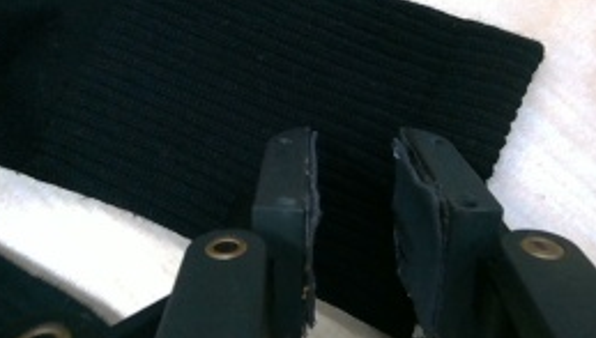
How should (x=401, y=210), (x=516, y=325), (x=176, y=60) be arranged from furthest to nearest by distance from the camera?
(x=176, y=60) → (x=401, y=210) → (x=516, y=325)

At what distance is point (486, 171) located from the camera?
10.5 centimetres

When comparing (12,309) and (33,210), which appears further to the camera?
(33,210)

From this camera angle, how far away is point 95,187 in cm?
10.3

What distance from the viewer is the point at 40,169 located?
0.106m

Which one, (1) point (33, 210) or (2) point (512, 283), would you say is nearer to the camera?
(2) point (512, 283)

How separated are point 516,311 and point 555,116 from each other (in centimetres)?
7.3

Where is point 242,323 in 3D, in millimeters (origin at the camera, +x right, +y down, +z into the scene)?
(-6, 17, 57)

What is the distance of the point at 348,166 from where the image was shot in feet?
0.323

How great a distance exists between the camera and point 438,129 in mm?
99

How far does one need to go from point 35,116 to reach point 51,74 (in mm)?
11

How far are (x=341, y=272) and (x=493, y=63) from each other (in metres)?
0.054

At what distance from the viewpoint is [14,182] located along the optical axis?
0.378 ft

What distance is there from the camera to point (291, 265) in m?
0.072

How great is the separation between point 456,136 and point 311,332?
0.166 feet

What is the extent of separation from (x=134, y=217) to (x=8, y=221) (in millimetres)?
36

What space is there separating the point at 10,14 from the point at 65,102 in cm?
2.9

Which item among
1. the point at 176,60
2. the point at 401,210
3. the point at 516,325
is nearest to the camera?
the point at 516,325

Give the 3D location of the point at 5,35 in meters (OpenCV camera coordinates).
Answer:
(-0.066, -0.030, 0.113)

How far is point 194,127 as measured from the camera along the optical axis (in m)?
0.102

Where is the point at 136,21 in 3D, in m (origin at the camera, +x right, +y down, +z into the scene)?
(-0.037, -0.034, 0.113)

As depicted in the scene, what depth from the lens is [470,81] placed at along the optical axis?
100 mm
